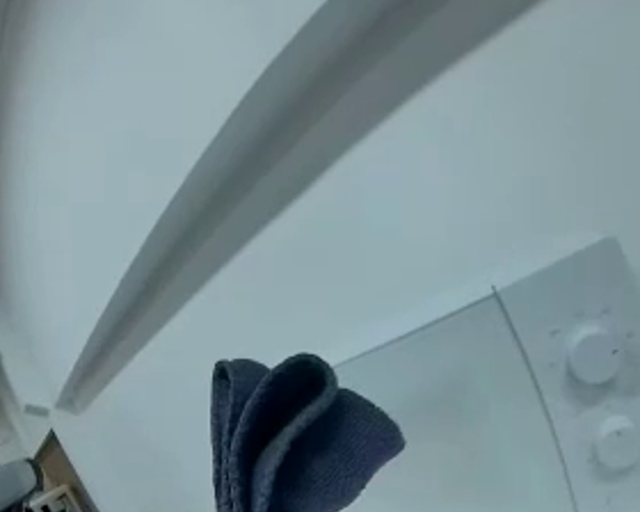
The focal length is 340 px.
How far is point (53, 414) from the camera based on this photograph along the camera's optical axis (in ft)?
6.77

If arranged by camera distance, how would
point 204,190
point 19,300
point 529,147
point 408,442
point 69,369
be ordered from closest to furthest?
1. point 408,442
2. point 529,147
3. point 204,190
4. point 69,369
5. point 19,300

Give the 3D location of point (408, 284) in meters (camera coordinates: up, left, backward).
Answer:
(-0.053, -0.177, -0.701)

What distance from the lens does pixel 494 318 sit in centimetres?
25.9

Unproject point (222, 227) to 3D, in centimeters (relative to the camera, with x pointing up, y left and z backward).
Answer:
(8.6, 26.4, -94.6)

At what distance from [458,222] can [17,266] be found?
229.0 centimetres

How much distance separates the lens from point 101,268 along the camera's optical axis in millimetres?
1041

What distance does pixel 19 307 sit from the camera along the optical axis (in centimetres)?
179.0

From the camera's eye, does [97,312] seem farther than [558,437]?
Yes

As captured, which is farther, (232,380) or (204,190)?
(204,190)

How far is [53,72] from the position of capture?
40.20 inches

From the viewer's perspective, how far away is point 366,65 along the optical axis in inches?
26.90

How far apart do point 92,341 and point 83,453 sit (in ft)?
5.34

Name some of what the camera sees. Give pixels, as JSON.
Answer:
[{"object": "folded dark blue cloth", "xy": [280, 437]}]

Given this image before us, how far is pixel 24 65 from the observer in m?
1.16

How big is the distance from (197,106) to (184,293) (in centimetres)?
61.2

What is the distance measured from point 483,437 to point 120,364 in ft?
5.45

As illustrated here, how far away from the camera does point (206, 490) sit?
125.3cm
